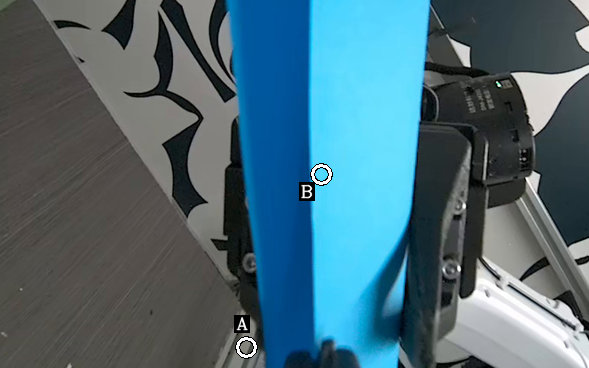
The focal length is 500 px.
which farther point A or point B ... point A
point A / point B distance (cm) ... 76.4
